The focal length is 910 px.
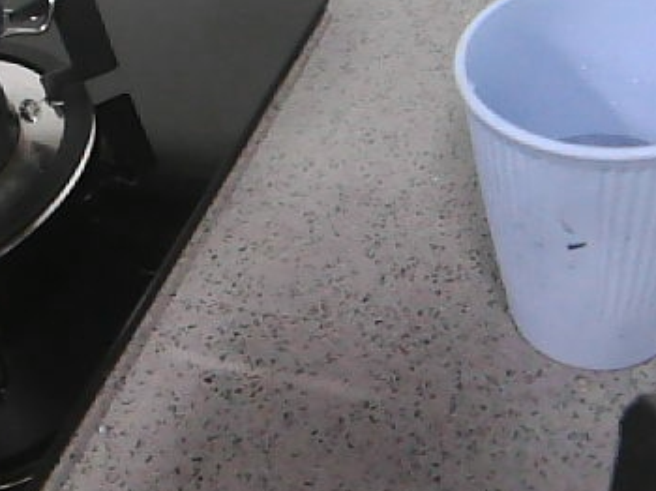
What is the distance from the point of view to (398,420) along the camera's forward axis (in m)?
0.304

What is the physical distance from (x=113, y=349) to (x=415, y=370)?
110 mm

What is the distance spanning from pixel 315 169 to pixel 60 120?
0.124 meters

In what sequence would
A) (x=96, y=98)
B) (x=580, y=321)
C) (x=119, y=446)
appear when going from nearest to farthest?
(x=580, y=321) → (x=119, y=446) → (x=96, y=98)

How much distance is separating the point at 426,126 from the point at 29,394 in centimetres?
19.8

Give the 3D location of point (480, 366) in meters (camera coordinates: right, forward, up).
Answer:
(0.052, 0.313, -0.041)

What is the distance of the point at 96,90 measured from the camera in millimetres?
447

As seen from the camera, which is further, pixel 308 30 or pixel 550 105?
pixel 308 30

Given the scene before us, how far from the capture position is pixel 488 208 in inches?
10.84

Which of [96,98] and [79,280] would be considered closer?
[79,280]

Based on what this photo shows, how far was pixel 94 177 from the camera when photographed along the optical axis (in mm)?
403

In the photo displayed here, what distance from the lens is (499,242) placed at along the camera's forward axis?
0.927 ft

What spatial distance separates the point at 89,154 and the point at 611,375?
243mm

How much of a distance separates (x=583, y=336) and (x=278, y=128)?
0.184 metres

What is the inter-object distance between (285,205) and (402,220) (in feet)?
0.166

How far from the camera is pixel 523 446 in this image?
0.291 metres

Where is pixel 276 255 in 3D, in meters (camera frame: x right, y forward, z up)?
(-0.020, 0.363, -0.004)

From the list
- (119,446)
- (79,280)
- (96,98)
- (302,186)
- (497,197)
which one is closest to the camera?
(497,197)

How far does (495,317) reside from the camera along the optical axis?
326mm

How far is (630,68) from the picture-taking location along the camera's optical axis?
0.283 m

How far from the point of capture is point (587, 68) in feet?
0.941

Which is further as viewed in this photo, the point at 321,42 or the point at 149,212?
the point at 321,42

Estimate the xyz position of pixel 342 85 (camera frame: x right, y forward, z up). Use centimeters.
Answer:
(0.7, 43.3, 7.6)
